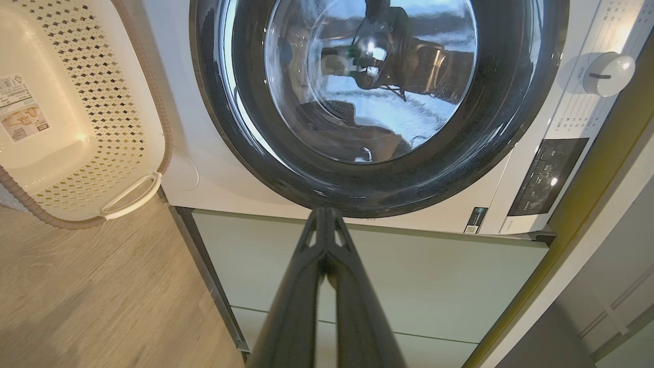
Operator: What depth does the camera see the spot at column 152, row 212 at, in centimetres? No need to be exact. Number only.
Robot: 57
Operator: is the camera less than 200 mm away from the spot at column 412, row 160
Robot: No.
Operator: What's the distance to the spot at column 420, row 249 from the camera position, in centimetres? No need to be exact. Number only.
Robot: 50
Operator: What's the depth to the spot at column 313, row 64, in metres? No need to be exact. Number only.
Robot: 0.38
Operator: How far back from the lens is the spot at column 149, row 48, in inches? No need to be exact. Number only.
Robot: 16
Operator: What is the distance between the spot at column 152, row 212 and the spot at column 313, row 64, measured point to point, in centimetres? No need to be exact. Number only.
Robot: 50
